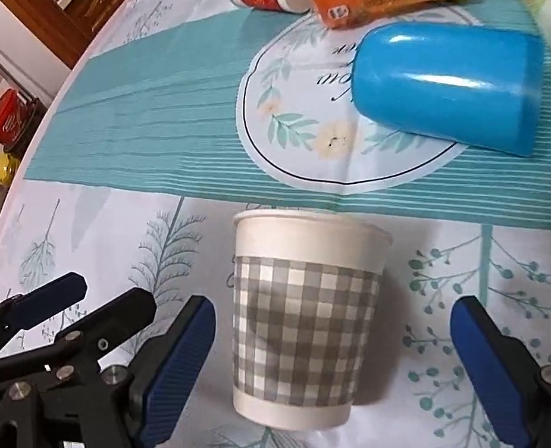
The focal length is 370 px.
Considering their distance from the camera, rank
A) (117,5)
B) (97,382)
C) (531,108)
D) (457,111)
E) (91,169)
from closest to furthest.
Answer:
(97,382), (531,108), (457,111), (91,169), (117,5)

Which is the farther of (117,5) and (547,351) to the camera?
(117,5)

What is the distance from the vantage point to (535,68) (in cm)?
12.2

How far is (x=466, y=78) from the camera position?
0.145m

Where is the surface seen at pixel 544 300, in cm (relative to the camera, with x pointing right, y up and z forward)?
(12.8, -4.0, 13.9)

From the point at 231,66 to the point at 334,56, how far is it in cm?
10.2

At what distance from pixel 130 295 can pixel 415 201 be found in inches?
6.08

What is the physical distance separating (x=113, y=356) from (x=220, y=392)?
10.1 centimetres

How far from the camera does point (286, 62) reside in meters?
0.280

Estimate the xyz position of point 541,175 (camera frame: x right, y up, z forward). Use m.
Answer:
(0.143, 0.025, 0.158)

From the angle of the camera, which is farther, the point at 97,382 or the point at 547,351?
the point at 547,351

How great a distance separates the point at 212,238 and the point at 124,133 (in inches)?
7.38

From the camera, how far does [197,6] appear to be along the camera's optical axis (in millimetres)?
408

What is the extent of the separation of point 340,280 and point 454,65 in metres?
0.116

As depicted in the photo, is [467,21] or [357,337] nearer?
[357,337]

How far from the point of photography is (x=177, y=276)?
24.4cm

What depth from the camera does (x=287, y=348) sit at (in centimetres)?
13.1

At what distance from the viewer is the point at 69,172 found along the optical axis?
14.98 inches

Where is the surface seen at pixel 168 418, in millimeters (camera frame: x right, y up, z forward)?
(-30, -51, 84)

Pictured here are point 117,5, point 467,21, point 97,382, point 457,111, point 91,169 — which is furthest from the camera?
point 117,5

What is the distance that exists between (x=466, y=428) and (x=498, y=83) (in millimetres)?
163

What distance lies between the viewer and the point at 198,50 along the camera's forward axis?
353 millimetres

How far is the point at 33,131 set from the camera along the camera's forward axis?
115.4cm
